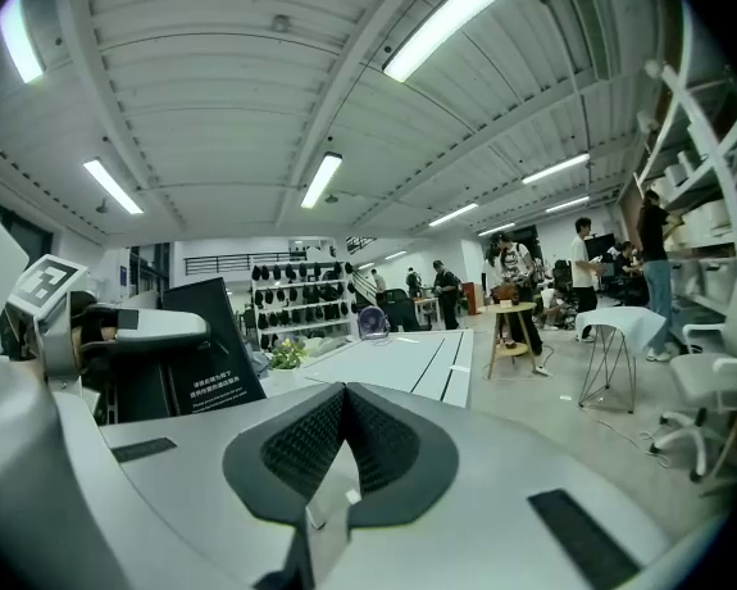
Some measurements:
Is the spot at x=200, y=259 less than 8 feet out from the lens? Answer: no
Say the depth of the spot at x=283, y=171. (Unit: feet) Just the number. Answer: 7.5
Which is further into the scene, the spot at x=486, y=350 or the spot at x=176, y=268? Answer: spot at x=176, y=268
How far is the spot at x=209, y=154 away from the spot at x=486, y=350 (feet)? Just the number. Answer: 15.1
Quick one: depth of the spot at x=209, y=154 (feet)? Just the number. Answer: 5.1
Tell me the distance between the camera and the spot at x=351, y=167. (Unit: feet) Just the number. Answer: 8.4
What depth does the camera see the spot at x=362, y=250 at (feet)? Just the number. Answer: 19.1
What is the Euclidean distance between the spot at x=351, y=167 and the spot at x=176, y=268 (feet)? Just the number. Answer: 22.9
